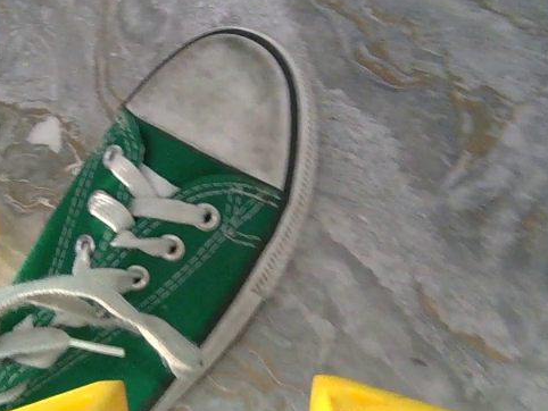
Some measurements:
The forward offset of the shoe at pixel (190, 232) from the gripper's fingertips along the tool axis is 75 mm.
To line the gripper up with the shoe in its own frame, it must move 4 mm up.
The sideways correction needed to align the end effector with the shoe is 9 mm left.
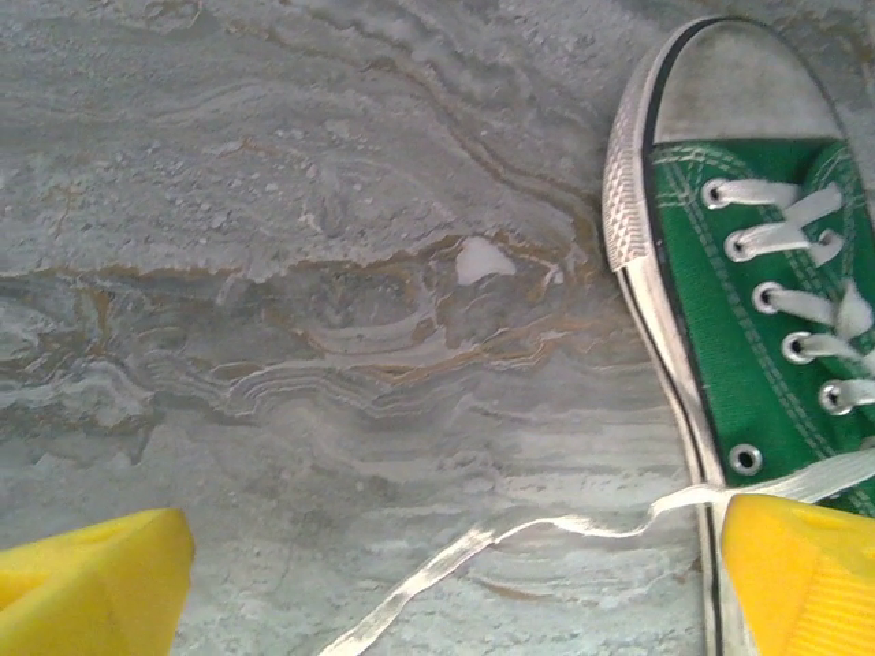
The forward offset of the green sneaker at pixel (744, 261) from the gripper's fingertips along the tool axis is 89 mm.
To line the gripper up with the green sneaker at pixel (744, 261) in its own frame, it must move 20 mm up.
The sideways correction needed to align the end effector with the green sneaker at pixel (744, 261) is 90 mm right.
